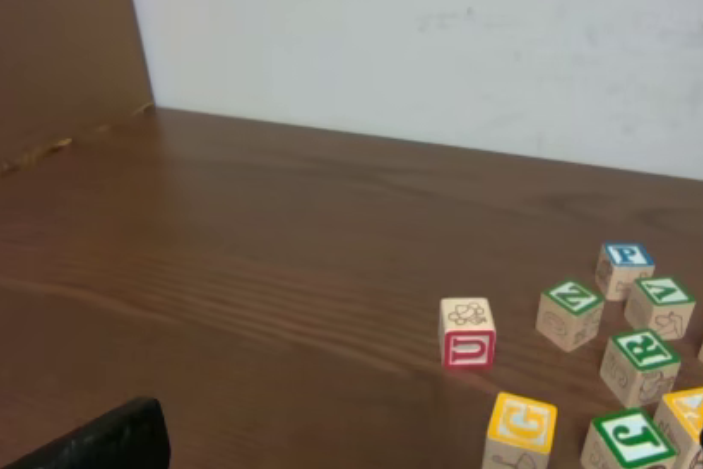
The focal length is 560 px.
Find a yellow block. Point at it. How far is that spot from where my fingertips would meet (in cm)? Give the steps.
Where the fingertips would meet: at (426, 430), depth ≈ 9.5 cm
Yellow block: at (524, 418), depth ≈ 26.6 cm
Forward = object depth - fingertip depth = 26.6 - 9.5 = 17.1 cm
Right of the fingertips ≈ 4.5 cm
Down from the fingertips ≈ 5.5 cm
Total distance = √(forward² + right² + down²) = √(17.1² + 4.5² + 5.5²) = 18.5 cm
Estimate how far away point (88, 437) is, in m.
0.08
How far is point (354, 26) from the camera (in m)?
0.59
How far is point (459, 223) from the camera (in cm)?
48.3
